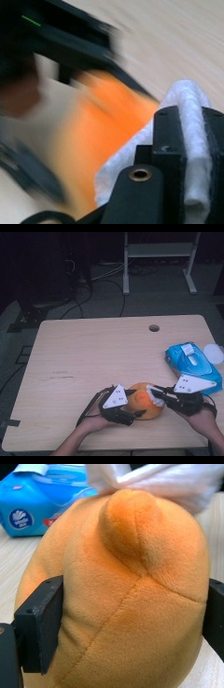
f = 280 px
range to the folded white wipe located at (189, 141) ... 0.084 meters
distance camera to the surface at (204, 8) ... 0.464 meters
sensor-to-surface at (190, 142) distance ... 0.084 meters
